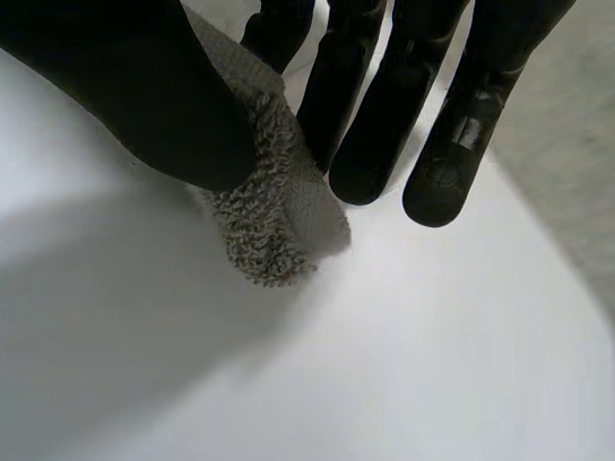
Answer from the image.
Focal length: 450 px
(1) Camera-to-pixel [571, 207] range?
Solution: Around 0.610 m.
(2) How far is it from pixel [605, 129] over to pixel [568, 237]?
Solution: 0.151 m
(3) How far is pixel [605, 129] from me, looking through this camera?
Solution: Approximately 0.563 m.
(4) Quick one: depth of pixel [586, 95]?
Solution: It's about 0.563 m away.
(5) Now find how far pixel [571, 207] is from pixel [529, 211].
Solution: About 0.056 m apart.
